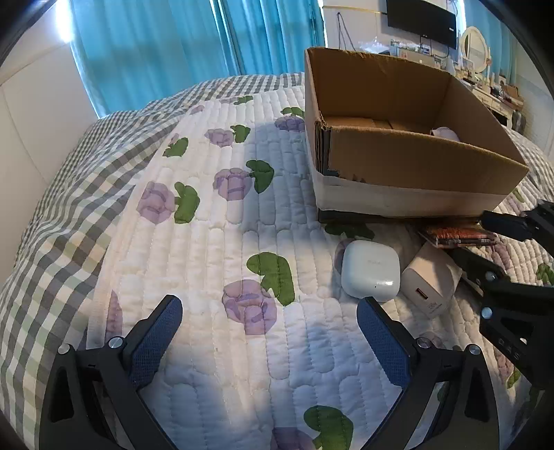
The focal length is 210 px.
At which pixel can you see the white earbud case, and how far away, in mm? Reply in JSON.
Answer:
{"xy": [371, 270], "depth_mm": 144}

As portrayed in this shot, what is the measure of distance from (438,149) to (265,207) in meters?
0.150

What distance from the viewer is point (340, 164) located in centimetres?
11.8

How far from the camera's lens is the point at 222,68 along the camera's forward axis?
1420mm

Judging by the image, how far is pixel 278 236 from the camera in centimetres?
17.9

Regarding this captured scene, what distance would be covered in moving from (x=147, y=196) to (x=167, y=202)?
1.8 cm

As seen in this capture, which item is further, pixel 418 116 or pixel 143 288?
pixel 418 116

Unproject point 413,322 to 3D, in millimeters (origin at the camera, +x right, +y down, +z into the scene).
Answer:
(113, 67, 129)

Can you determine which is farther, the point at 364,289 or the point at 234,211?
the point at 234,211

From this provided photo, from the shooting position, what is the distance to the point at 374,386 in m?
0.104

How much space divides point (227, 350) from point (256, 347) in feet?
0.065

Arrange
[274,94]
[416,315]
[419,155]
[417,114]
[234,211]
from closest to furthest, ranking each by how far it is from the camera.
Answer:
[419,155]
[416,315]
[234,211]
[417,114]
[274,94]

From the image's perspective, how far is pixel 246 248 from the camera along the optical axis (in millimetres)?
170

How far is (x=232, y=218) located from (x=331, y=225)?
8.9 centimetres

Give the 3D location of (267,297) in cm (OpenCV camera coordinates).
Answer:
(-0.1, 4.4, 15.2)

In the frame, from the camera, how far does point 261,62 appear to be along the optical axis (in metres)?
1.549

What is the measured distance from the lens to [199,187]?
0.637 ft

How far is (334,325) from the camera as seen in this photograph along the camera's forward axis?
5.44 inches
